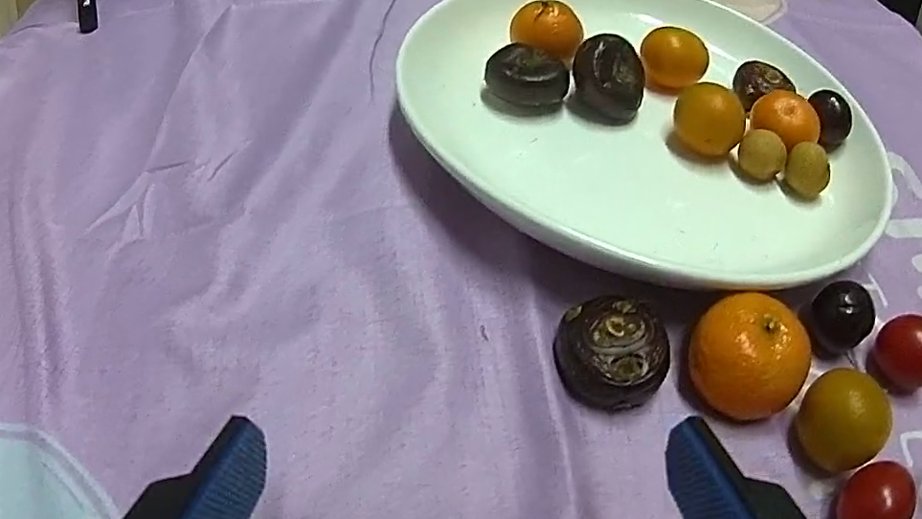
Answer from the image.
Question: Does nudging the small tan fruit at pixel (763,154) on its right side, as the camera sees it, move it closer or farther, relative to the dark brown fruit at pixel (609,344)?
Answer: closer

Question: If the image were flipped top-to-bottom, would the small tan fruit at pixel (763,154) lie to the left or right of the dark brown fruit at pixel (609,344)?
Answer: right

